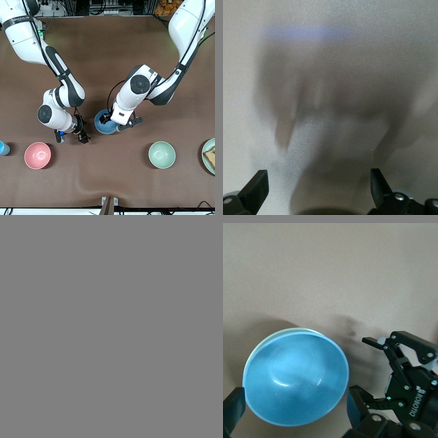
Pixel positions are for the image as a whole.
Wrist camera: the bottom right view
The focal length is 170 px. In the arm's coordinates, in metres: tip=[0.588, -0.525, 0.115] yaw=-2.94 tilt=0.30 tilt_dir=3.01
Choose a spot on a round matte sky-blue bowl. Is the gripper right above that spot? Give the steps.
Round matte sky-blue bowl: at (297, 379)
Going straight down, the gripper lands at: (281, 362)
Error right in the image ~ 0.022 m
Error up in the image ~ -0.029 m
Image right, in the arm's axes = (cos(yaw), sin(yaw)) = (cos(-2.94), sin(-2.94)) = (-0.980, -0.200)
Image up, in the arm's axes = (-sin(yaw), cos(yaw)) = (0.200, -0.980)
Move = error right * image right + error up * image up = 0.022 * (-0.980, -0.200) + (-0.029) * (0.200, -0.980) = (-0.027, 0.024) m
Goal = tip + move = (0.588, -0.525) + (-0.027, 0.024) = (0.561, -0.501) m
Length of the move = sqrt((-0.027)**2 + 0.024**2) = 0.036 m
Lined up (within 0.02 m)? 0.036 >= 0.02, so no
